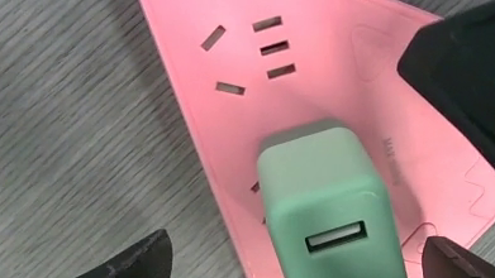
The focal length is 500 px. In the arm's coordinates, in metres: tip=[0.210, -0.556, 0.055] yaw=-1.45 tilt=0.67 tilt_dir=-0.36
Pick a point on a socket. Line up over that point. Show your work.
Socket: pixel (274, 44)
Going straight down, the gripper lands at: (301, 240)
Error right in the picture ≈ -0.006 m
Error up in the picture ≈ 0.056 m
Picture right, in the arm's axes = (cos(yaw), sin(yaw)) = (cos(-1.45), sin(-1.45)) = (0.121, -0.993)
Picture up, in the arm's axes = (-sin(yaw), cos(yaw)) = (0.993, 0.121)
Move = error right × picture right + error up × picture up = -0.006 × (0.121, -0.993) + 0.056 × (0.993, 0.121) = (0.055, 0.013) m
Goal = tip + move = (0.210, -0.556) + (0.055, 0.013) = (0.265, -0.543) m
Length of the move = √(0.055² + 0.013²) = 0.057 m
Lined up to begin with (within 0.02 m)? 0.057 ≥ 0.02, so no
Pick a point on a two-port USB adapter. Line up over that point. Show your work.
Two-port USB adapter: pixel (327, 199)
Going straight down, the gripper lands at: (301, 240)
Error right in the picture ≈ -0.002 m
Error up in the picture ≈ 0.021 m
Picture right, in the arm's axes = (cos(yaw), sin(yaw)) = (cos(-1.45), sin(-1.45)) = (0.121, -0.993)
Picture up, in the arm's axes = (-sin(yaw), cos(yaw)) = (0.993, 0.121)
Move = error right × picture right + error up × picture up = -0.002 × (0.121, -0.993) + 0.021 × (0.993, 0.121) = (0.021, 0.005) m
Goal = tip + move = (0.210, -0.556) + (0.021, 0.005) = (0.231, -0.551) m
Length of the move = √(0.021² + 0.005²) = 0.022 m
Lined up to begin with (within 0.02 m)? 0.022 ≥ 0.02, so no
